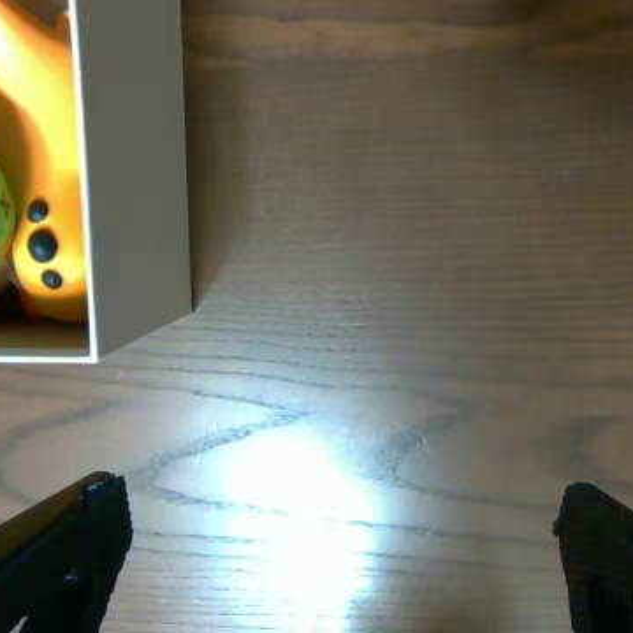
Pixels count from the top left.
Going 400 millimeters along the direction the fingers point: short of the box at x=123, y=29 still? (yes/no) no
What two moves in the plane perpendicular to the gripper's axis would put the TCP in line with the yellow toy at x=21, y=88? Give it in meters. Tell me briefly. You'd move 0.132 meters left and 0.059 meters up.
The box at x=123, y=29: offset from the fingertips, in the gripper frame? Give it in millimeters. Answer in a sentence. It's 85 millimeters left, 81 millimeters up and 175 millimeters forward in the gripper's frame.
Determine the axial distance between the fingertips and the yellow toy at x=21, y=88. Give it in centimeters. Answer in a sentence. To be level with the yellow toy at x=21, y=88, the gripper must still advance 17.7 centimeters.
